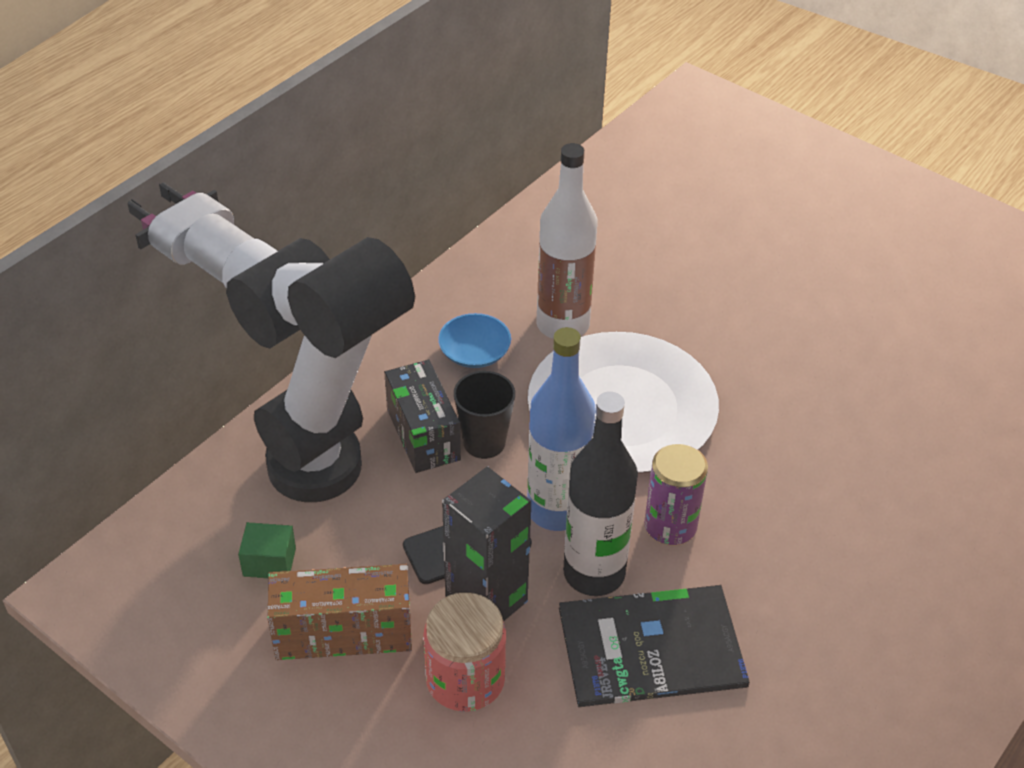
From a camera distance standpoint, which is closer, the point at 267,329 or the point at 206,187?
the point at 267,329

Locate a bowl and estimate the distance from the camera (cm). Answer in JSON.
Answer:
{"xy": [474, 340], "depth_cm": 199.0}

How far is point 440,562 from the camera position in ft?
5.657

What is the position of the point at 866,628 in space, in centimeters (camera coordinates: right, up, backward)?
(41.6, -28.7, -167.8)

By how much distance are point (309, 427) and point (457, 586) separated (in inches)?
10.31

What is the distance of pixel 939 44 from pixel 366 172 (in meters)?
2.443

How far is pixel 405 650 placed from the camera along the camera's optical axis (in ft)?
5.396

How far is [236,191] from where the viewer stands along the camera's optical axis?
76.59 inches

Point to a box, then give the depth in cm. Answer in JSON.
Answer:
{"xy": [488, 541], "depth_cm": 153.4}

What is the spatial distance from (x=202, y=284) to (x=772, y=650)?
91.5 cm

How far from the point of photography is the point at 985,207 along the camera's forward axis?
2.211 m

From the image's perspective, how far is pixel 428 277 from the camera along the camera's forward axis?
208.3cm

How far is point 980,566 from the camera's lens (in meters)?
1.742

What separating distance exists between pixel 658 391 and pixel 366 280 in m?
0.586

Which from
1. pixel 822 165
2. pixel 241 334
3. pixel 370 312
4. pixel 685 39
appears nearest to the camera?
pixel 370 312

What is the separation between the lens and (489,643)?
1.524 m

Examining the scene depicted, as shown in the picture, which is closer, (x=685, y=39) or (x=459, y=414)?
(x=459, y=414)

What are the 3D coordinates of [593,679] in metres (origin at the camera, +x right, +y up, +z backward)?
(0.092, -0.333, -1.612)

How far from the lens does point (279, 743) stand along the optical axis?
1.565 metres
